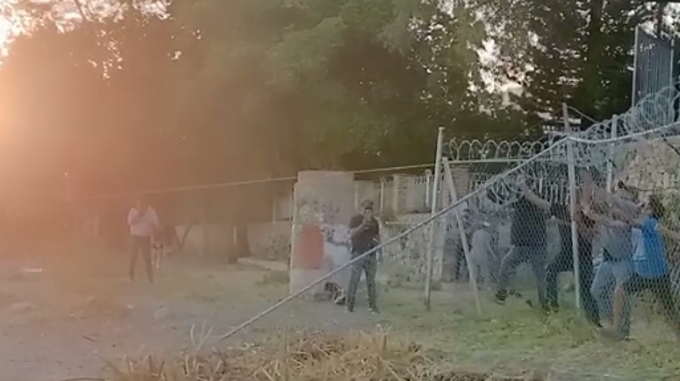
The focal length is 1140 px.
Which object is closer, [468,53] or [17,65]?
[468,53]

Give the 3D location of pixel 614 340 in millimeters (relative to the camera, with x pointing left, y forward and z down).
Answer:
(-2548, 10403, 1393)

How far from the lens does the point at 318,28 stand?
26138 millimetres

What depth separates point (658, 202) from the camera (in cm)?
1137

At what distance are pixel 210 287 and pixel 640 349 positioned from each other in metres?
10.6

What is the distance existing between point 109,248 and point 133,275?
9.48m

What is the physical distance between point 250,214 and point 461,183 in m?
12.0

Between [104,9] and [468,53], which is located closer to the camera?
[468,53]

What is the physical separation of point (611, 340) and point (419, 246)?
7251 mm

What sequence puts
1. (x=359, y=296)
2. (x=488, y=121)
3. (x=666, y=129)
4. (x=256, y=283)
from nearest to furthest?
1. (x=666, y=129)
2. (x=359, y=296)
3. (x=256, y=283)
4. (x=488, y=121)

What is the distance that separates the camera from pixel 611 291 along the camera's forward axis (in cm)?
1090

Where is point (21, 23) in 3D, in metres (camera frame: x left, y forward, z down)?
(9.69, 35.51, -5.09)

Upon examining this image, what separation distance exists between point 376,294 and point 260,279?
624 cm

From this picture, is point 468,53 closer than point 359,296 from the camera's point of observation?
No

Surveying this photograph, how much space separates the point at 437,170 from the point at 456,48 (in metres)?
6.81

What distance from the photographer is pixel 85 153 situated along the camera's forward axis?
34.7m

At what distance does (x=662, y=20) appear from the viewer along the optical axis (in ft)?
64.1

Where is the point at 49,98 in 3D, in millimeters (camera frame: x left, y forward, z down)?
(8559, 34261, -2693)

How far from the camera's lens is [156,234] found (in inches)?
880

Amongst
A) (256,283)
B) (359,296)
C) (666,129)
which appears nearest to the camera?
(666,129)

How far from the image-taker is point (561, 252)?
12.0 meters

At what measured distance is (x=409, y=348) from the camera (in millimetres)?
7442

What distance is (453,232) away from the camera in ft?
52.5
